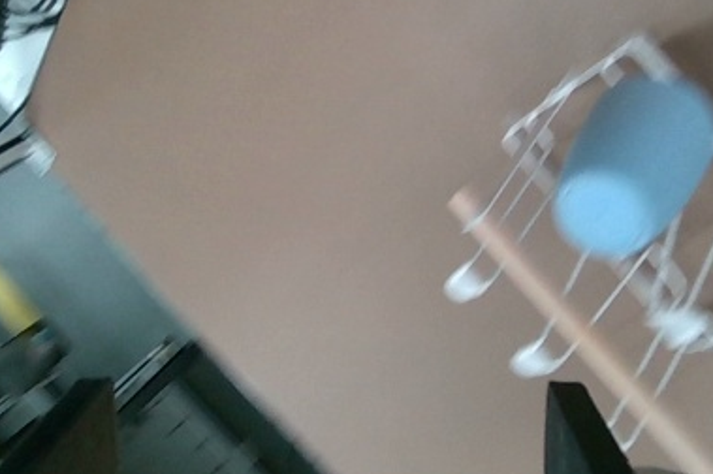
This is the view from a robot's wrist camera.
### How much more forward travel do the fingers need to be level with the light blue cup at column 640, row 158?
about 21.5 centimeters

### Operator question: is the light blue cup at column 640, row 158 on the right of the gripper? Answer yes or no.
yes

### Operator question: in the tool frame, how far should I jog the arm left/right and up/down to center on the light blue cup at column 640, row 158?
right by 14.6 centimeters, up by 3.9 centimeters

